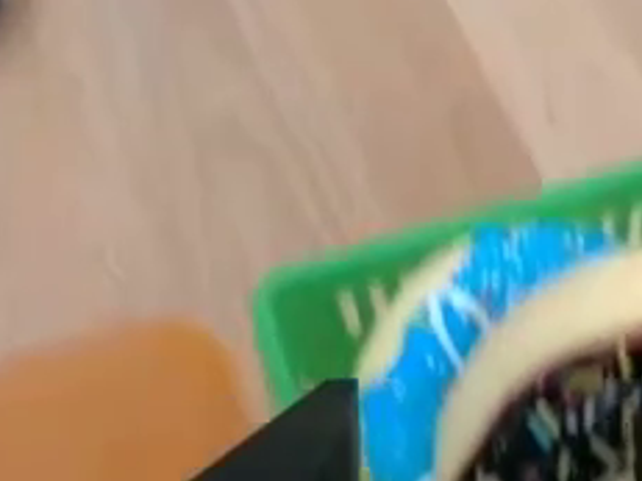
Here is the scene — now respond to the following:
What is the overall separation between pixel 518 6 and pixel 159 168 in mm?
132

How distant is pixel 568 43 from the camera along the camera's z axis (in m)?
0.292

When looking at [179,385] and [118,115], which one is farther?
[118,115]

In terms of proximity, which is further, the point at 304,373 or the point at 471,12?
the point at 471,12

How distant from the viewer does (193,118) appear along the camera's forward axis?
30.0 centimetres

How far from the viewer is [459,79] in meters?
0.291

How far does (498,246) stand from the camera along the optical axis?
178mm

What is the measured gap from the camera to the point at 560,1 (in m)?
0.303

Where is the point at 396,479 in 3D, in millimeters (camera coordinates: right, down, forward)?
(14, 45, 168)

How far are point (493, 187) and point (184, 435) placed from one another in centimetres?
11.7

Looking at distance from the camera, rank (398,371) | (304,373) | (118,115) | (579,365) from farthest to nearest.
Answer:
(118,115) → (304,373) → (398,371) → (579,365)

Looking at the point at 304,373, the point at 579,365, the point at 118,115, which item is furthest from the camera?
the point at 118,115

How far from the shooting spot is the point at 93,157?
0.298 m

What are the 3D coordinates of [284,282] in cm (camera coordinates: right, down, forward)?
(-0.7, 0.9, 19.7)

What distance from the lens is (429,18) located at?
30.8 cm

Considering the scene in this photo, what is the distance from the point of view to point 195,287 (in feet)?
0.868

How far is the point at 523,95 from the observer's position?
28.4 centimetres

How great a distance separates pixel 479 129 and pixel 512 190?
25 mm

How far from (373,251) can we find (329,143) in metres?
0.093

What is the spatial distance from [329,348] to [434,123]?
0.109 m

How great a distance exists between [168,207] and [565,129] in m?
0.125

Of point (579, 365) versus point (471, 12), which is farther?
point (471, 12)

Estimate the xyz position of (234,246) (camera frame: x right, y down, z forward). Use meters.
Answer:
(-0.025, 0.002, 0.270)
